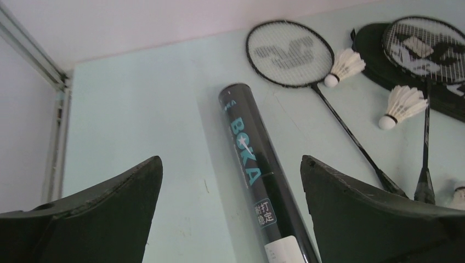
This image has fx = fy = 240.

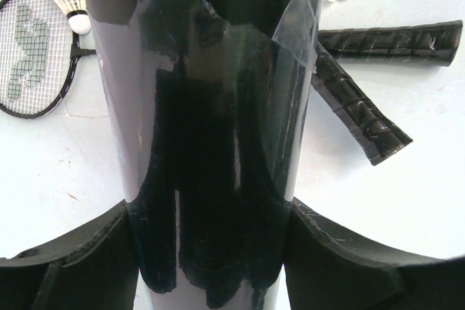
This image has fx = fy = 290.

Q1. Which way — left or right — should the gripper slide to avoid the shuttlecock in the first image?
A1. Left.

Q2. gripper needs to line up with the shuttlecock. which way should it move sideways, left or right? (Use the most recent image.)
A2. Left.

